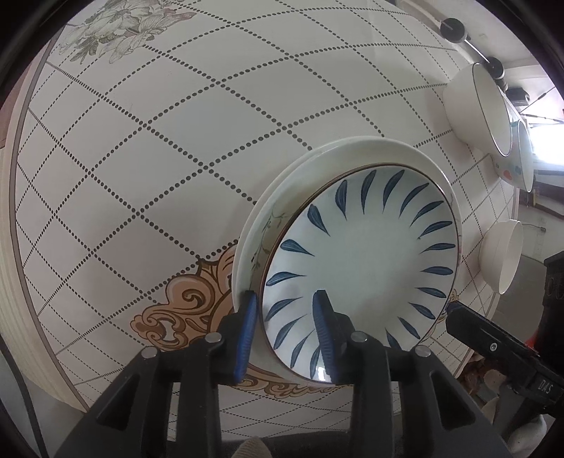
Distance (the blue-leaf plate at (363,268), the spot at pixel (400,276)) - 1.7 inches
the patterned table at (158,158) camera distance - 5.0 inches
